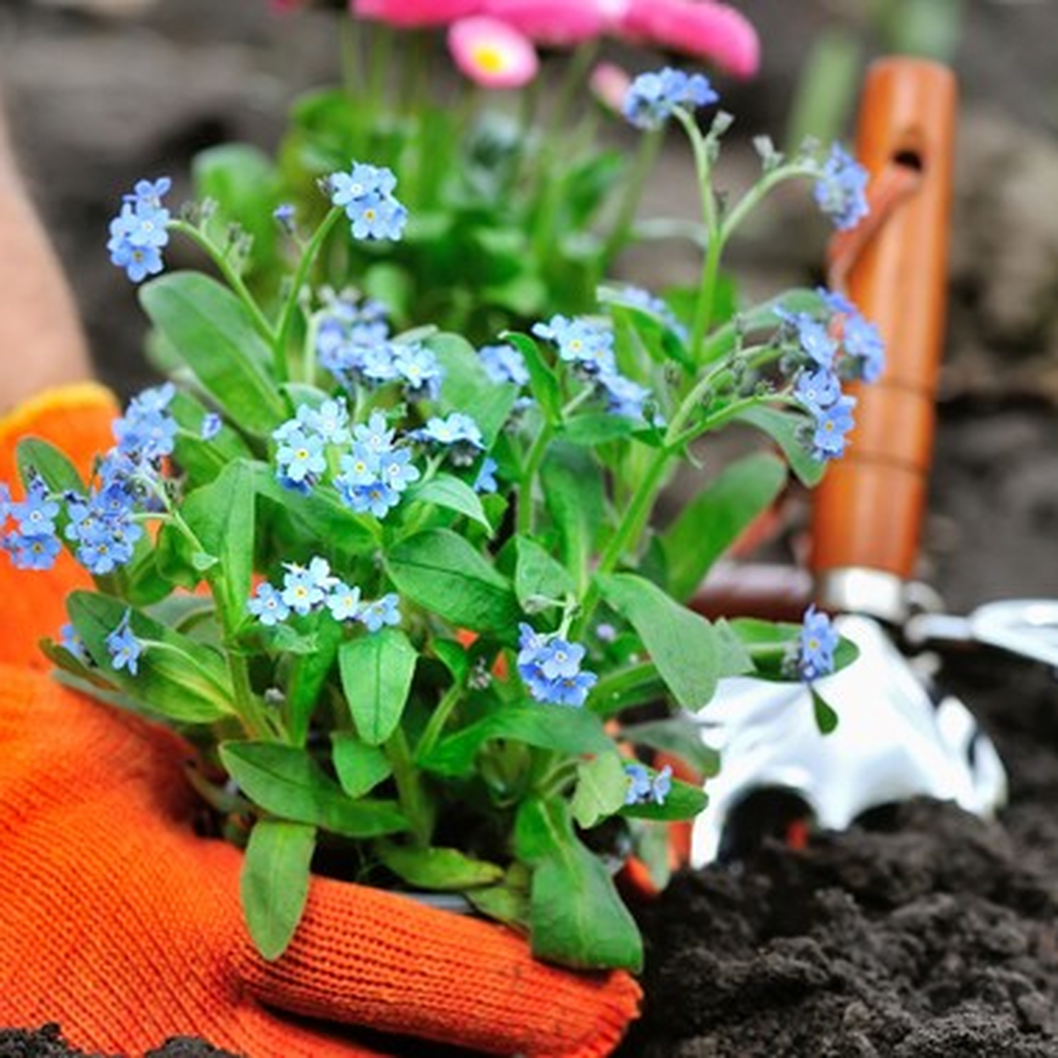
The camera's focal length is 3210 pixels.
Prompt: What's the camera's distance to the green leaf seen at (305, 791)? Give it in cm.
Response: 75.6

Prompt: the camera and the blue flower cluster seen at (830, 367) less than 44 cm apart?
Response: No.

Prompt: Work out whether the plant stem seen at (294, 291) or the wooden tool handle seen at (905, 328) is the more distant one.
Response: wooden tool handle

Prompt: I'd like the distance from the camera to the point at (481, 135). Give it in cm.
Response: 113.5

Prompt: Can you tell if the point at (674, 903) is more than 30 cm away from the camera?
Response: Yes.

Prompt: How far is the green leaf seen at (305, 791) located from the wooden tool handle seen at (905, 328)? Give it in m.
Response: 0.293

